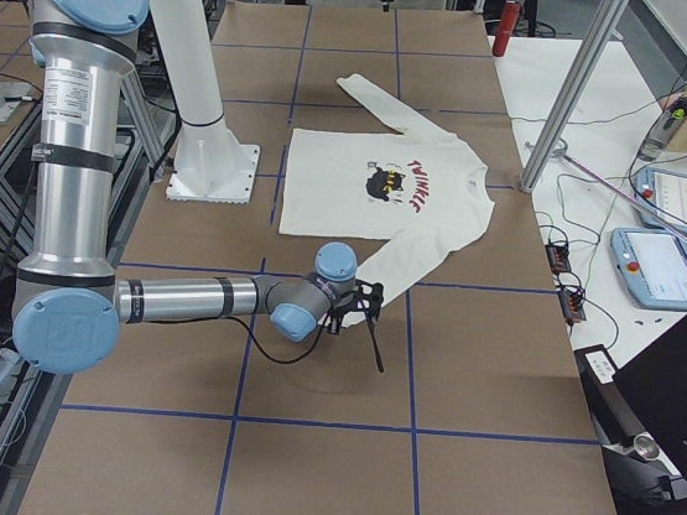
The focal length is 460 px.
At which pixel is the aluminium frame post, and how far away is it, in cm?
(604, 22), 101.8 cm
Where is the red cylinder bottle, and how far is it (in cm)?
(509, 20), 198.5 cm
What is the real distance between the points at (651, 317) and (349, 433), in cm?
95.7
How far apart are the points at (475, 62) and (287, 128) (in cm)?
88.3
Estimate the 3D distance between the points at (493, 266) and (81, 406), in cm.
110.3
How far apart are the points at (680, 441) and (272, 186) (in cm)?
120.4
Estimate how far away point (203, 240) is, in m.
1.33
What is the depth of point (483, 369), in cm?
109.6
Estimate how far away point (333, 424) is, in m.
1.02
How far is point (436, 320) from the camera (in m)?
1.18
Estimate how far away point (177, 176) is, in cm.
146.2
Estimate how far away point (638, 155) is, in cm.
170.1
